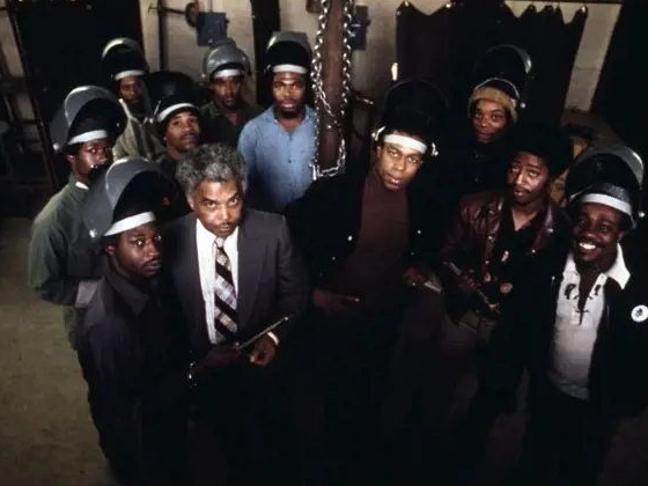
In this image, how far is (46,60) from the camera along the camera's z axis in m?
6.70

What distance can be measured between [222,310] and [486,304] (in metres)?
1.78

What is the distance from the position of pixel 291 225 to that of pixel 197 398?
138 centimetres

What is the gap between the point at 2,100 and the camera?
8.55 meters

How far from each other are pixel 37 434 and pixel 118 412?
6.03 feet

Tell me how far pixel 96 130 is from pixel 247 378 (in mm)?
1979

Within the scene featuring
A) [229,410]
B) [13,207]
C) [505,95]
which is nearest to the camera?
[229,410]

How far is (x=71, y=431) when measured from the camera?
4.36m

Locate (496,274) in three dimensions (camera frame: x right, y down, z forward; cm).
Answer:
(119, 22, 358)

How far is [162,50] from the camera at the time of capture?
26.2 feet

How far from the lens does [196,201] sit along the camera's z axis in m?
3.10

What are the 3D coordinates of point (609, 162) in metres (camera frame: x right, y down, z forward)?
(1.63, -0.46, 2.97)

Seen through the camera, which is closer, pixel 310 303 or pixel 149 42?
pixel 310 303

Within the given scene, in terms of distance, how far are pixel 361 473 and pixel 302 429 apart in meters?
0.63

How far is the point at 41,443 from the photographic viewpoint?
425cm

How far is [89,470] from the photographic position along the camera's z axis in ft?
13.3

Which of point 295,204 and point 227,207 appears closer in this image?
point 227,207

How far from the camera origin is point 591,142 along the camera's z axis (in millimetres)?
6497

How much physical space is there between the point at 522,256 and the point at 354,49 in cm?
549

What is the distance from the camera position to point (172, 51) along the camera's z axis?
812 cm

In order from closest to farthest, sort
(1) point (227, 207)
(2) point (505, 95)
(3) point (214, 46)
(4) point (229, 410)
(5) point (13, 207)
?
(1) point (227, 207) < (4) point (229, 410) < (2) point (505, 95) < (3) point (214, 46) < (5) point (13, 207)

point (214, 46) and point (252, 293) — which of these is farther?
point (214, 46)

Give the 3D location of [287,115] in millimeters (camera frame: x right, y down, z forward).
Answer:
(-317, -1116, 4592)
